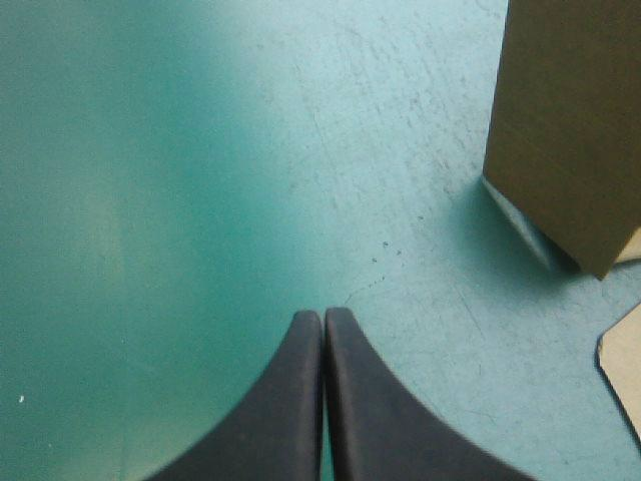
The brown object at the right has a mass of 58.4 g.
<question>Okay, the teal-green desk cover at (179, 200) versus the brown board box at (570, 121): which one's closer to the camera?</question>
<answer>the brown board box</answer>
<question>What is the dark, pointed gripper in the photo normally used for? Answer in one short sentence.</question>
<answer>It is used for grasping and holding objects.</answer>
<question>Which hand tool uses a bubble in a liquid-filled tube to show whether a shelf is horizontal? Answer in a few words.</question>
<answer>A spirit level</answer>
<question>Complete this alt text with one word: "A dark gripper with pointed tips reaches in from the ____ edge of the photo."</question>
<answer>bottom</answer>
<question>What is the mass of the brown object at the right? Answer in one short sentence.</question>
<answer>Its mass is 58.4 g.</answer>
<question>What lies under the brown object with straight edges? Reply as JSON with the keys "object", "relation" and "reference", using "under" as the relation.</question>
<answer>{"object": "teal-green surface", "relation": "under", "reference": "brown object with straight edges"}</answer>
